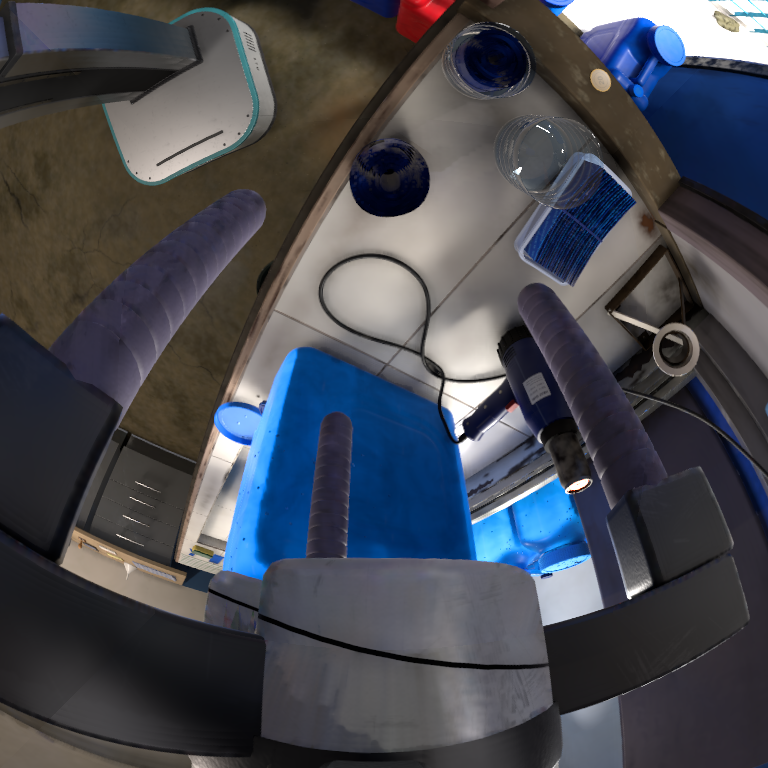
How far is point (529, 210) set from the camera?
0.346 meters

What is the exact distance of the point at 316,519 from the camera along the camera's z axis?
0.131 metres

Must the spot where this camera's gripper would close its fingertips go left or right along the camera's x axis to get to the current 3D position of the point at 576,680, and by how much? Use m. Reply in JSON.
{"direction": "right", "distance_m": 0.035}

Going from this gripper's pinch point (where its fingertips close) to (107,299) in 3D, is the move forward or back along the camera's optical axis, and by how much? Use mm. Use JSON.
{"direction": "back", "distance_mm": 98}

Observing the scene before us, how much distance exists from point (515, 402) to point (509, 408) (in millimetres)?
12

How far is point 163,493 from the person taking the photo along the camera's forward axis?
1945 millimetres

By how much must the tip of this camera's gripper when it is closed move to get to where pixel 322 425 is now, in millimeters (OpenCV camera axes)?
(-28, 49, 32)

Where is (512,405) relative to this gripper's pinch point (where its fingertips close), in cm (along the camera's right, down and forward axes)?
(18.0, 5.8, 30.4)

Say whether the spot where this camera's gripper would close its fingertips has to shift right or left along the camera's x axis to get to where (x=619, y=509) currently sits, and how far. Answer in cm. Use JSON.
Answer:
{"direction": "right", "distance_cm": 5.8}

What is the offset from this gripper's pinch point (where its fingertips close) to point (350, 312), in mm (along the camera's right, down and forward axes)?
(-42, -69, 314)

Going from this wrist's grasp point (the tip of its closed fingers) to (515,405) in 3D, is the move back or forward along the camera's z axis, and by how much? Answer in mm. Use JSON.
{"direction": "forward", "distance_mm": 304}

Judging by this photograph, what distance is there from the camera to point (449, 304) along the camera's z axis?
44.4 centimetres

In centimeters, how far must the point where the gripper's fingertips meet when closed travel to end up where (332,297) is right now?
31.5

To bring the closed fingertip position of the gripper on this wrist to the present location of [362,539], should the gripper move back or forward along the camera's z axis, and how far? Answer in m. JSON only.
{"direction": "forward", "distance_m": 0.192}

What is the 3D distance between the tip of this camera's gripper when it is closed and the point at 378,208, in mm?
185

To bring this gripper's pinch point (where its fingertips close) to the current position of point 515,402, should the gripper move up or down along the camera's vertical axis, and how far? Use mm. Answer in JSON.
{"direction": "down", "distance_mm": 54}

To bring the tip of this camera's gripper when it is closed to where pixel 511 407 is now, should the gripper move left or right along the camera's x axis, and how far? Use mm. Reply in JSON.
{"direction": "right", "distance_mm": 180}

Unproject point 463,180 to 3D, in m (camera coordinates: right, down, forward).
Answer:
(0.089, -0.228, 0.325)
